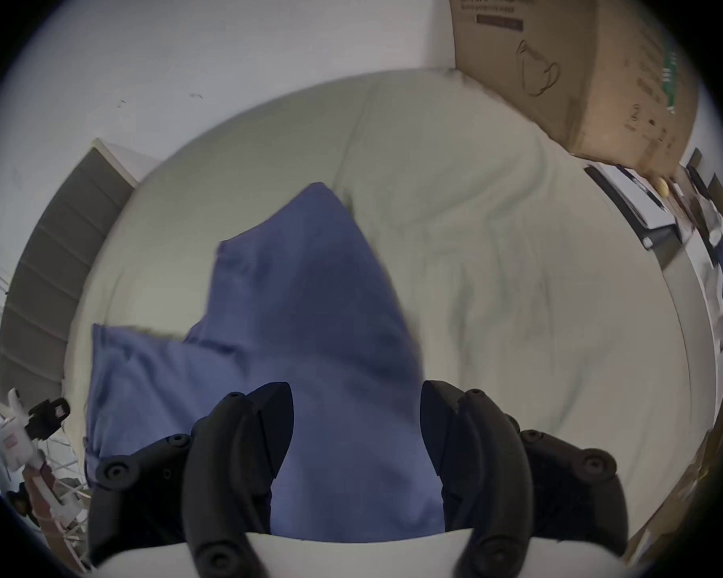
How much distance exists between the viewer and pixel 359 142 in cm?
29.8

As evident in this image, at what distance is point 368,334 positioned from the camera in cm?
17.2

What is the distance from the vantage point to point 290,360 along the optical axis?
175 millimetres

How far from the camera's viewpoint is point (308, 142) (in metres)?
0.33

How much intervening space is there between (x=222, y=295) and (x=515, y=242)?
0.992 feet

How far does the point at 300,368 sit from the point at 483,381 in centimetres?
14.1

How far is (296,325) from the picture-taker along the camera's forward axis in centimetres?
18.6

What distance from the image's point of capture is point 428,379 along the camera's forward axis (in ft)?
0.50

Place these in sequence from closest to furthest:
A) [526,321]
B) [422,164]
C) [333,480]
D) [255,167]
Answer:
1. [333,480]
2. [526,321]
3. [422,164]
4. [255,167]

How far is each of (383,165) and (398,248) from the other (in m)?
0.13

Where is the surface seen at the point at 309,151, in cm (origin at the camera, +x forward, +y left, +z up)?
(31.3, 8.1, 21.8)

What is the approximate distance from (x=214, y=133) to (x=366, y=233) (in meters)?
0.77

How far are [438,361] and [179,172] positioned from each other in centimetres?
76.4

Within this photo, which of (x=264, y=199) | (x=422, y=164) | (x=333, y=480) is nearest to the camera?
(x=333, y=480)

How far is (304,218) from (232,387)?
7.31 inches

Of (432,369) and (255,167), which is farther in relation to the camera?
(255,167)

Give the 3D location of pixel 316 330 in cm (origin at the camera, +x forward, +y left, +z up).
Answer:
(18.1, 3.7, -3.4)

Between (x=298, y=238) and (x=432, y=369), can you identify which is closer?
(x=432, y=369)

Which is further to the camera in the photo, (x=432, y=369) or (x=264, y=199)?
(x=264, y=199)

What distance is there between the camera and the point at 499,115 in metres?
0.30

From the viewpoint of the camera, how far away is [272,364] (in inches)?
6.94

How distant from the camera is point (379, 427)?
14.3 cm

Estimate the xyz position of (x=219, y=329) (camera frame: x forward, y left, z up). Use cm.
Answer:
(19.9, 14.3, -4.1)
